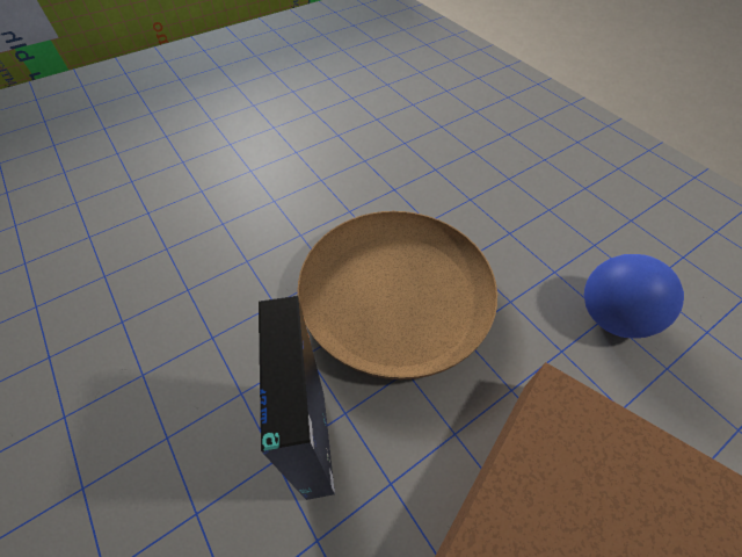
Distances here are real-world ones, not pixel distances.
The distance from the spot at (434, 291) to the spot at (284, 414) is 7.5 in.
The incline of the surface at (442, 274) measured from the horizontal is 0 degrees.
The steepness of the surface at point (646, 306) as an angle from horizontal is 49 degrees.
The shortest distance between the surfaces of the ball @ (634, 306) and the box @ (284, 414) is 7.3 in.
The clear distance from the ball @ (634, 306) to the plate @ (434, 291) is 2.3 in.
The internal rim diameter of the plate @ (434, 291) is 5.5 in.
